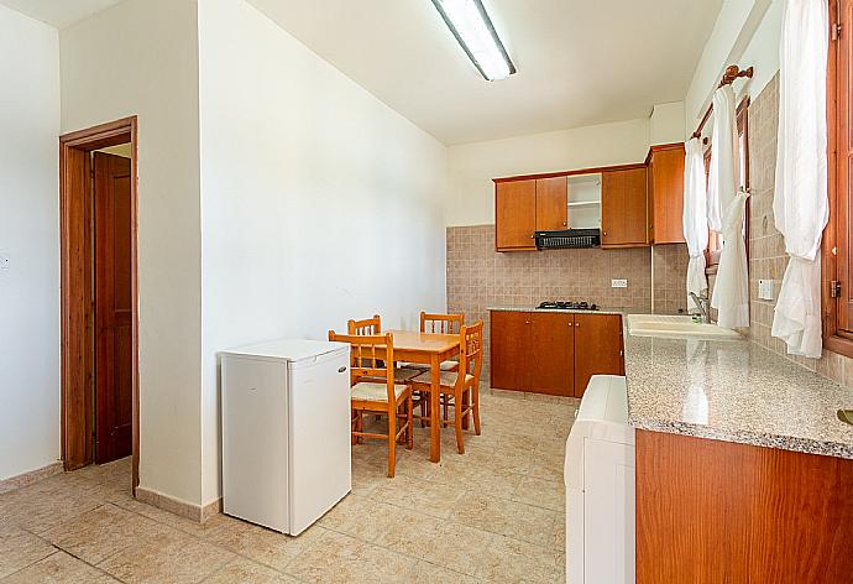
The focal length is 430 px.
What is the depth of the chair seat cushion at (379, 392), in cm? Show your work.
Opposite edges: (351, 388), (403, 392)
Physical size ≈ 35.4 cm
Size in the image = √((403 − 351)² + (392 − 388)²) = 52 px
Distance from the camera = focal length × physical size / size in the image = 430 × 35.4 / 52 = 292.7 cm
